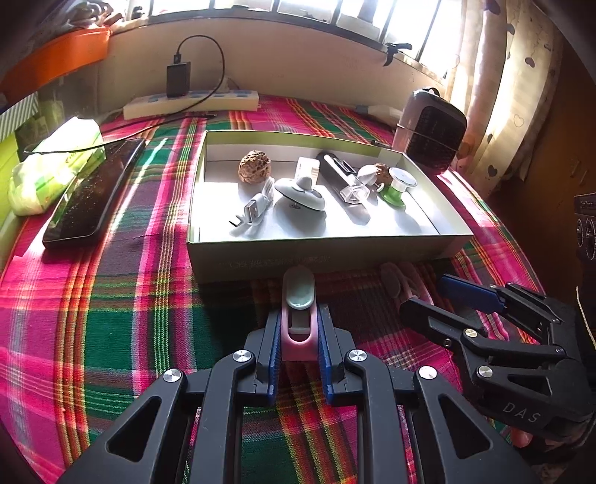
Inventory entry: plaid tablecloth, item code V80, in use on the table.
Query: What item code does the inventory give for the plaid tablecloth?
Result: The plaid tablecloth's item code is V80.
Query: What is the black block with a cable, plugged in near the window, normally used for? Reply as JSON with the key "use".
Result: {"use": "supplying power to charge electronic devices"}
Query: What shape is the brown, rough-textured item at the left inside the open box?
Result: Round, like a ball
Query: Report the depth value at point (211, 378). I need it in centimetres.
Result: about 6.5 cm
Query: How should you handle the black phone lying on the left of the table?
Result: Grip it gently by its edges and avoid pressing on or scratching its screen.
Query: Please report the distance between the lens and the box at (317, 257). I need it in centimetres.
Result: about 13.5 cm
